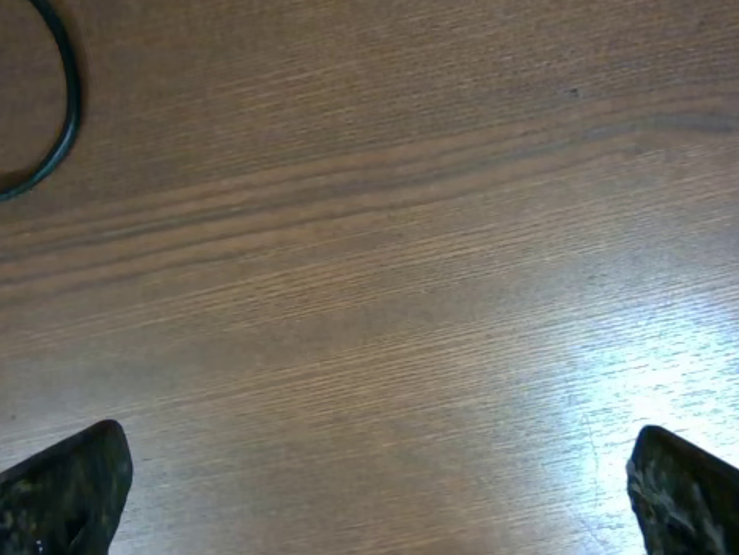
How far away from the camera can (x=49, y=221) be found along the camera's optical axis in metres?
0.249

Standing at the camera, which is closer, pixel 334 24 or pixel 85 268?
pixel 334 24

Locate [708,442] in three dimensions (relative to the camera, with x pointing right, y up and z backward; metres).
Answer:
(0.182, -0.089, -0.270)

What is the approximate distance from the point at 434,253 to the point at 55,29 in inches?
7.92

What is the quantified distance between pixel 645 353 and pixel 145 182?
264 mm

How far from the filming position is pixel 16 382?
0.869 feet

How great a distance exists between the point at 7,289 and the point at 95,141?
8.8 centimetres

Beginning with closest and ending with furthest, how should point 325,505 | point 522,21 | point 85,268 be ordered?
1. point 522,21
2. point 85,268
3. point 325,505

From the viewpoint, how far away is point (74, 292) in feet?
0.839

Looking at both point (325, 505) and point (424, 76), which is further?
point (325, 505)

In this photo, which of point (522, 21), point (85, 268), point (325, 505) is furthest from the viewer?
point (325, 505)

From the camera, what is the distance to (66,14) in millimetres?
231

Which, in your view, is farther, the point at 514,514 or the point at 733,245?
the point at 514,514

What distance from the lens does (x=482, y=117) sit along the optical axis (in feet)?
0.784

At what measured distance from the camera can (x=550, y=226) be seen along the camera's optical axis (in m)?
0.248

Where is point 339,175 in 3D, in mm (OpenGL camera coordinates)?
(-14, 49, -244)

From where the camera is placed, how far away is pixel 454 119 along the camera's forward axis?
0.239 meters

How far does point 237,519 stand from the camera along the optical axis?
279 millimetres

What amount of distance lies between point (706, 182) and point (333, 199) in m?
0.182

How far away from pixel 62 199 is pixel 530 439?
0.265 meters

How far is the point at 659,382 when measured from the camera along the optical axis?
263 mm

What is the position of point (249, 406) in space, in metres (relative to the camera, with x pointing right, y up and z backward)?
(-0.062, -0.067, -0.267)

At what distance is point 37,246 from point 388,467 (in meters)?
0.210
